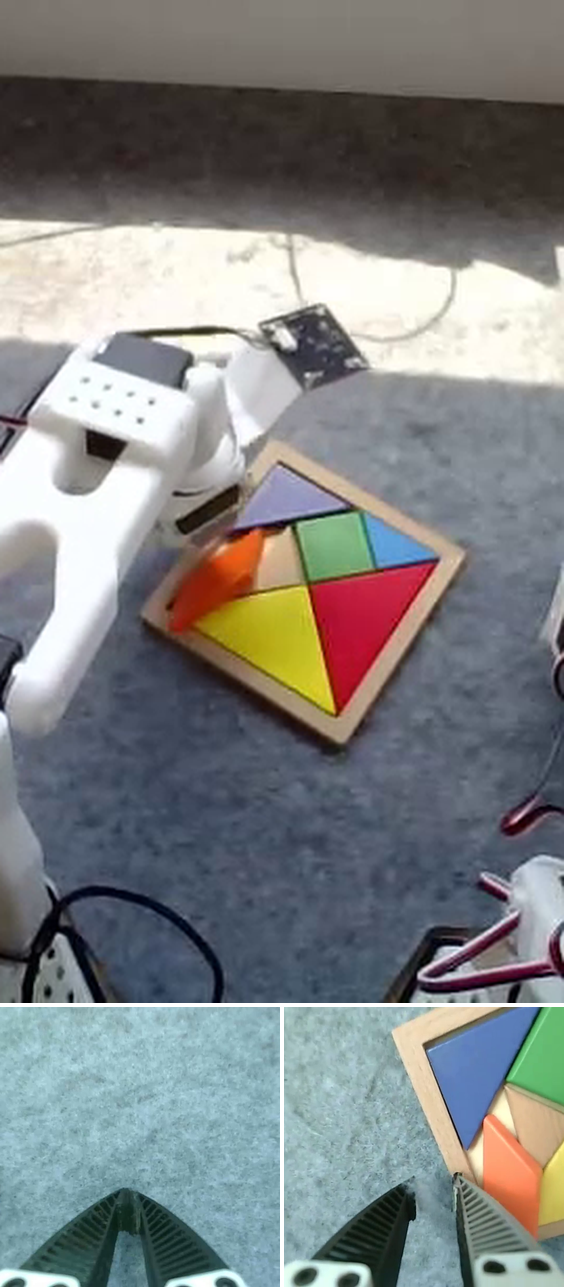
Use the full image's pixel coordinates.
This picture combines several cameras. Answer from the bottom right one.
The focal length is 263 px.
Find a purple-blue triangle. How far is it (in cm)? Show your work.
Location: (477, 1059)
Endpoints: (435, 1044), (504, 1078)
Apparent size = sqrt((504 - 435)^2 + (1078 - 1044)^2) = 77 px
True size ≈ 3.2 cm
Distance = focal length * true size / apparent size = 263 * 3.2 / 77 = 10.9 cm
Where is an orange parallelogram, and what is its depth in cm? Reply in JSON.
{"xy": [509, 1173], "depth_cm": 12.1}
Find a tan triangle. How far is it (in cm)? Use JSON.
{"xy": [538, 1123], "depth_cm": 11.6}
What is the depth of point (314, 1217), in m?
0.15
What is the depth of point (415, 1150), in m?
0.13
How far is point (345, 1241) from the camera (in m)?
0.09
